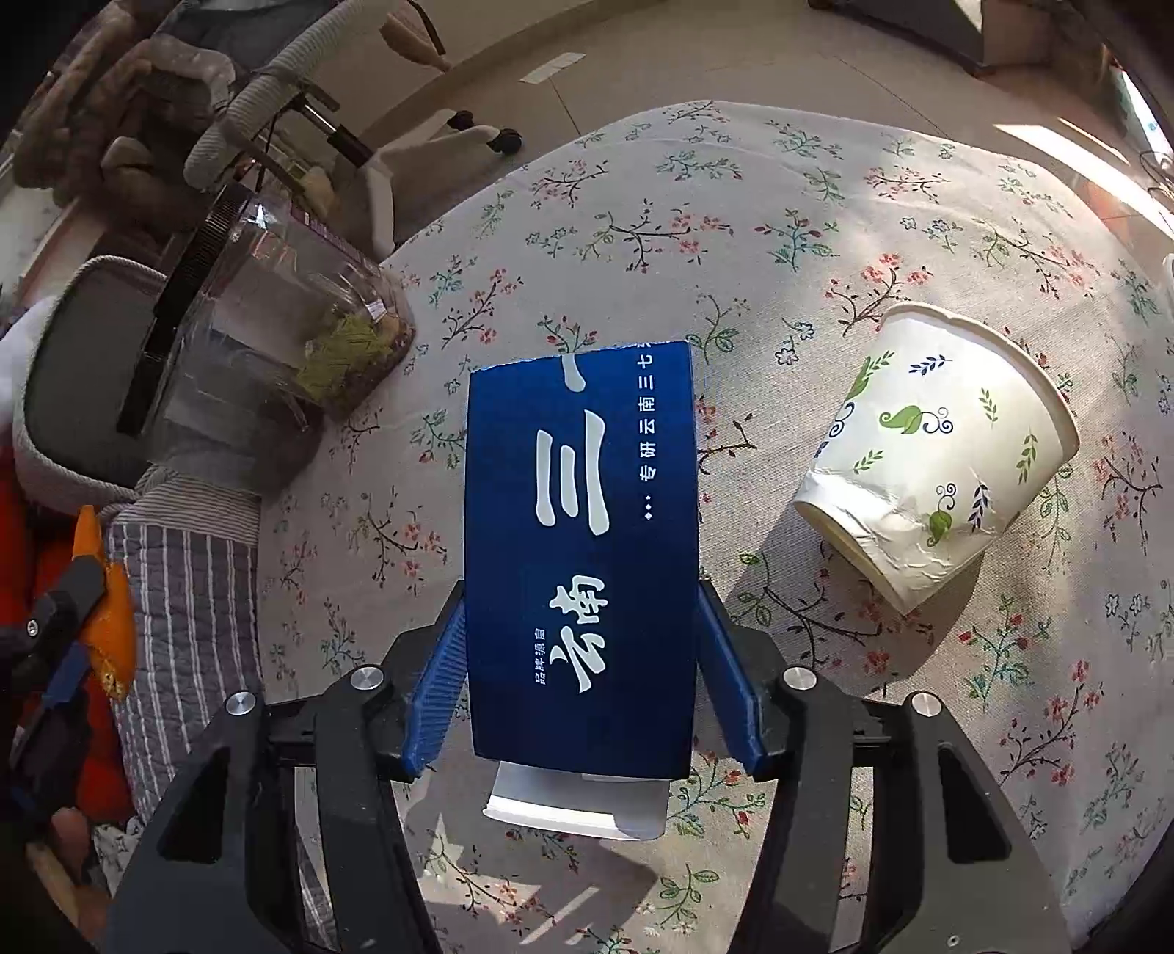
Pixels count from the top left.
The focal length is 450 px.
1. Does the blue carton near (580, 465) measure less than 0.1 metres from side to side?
yep
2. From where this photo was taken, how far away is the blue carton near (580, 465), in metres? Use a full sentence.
The blue carton near (580, 465) appears at a camera distance of 0.10 metres.
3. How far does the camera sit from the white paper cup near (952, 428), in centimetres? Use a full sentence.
Along the camera's viewing axis, the white paper cup near (952, 428) is 9 centimetres out.
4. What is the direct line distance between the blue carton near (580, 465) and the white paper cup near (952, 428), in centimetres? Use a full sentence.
The white paper cup near (952, 428) lies at a distance from the blue carton near (580, 465) of about 10 centimetres.
